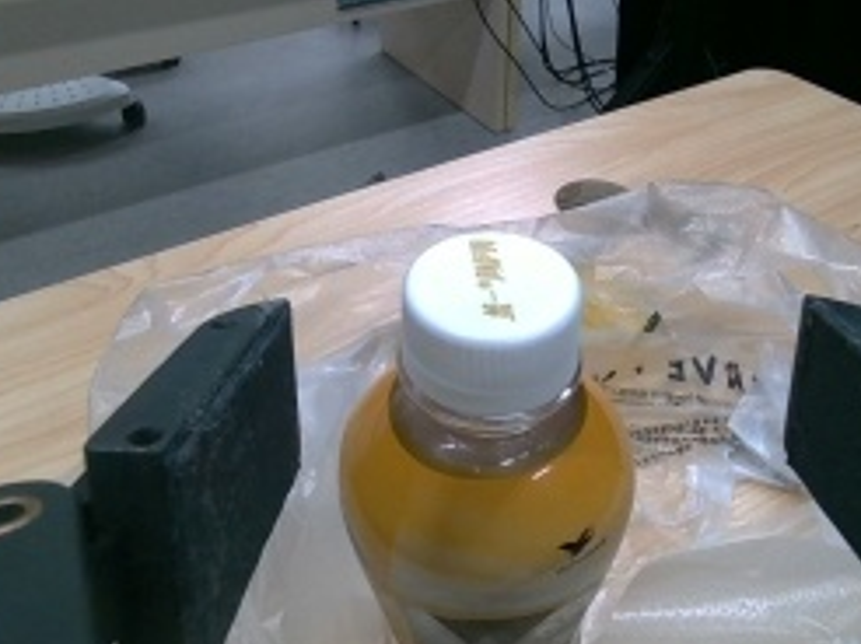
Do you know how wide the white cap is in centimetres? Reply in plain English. 2.7 centimetres
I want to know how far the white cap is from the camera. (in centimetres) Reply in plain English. Close to 12.1 centimetres.
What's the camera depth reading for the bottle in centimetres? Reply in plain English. The bottle sits about 12.9 centimetres away.
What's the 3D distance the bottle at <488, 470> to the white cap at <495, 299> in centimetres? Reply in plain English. The distance is about 3.0 centimetres.
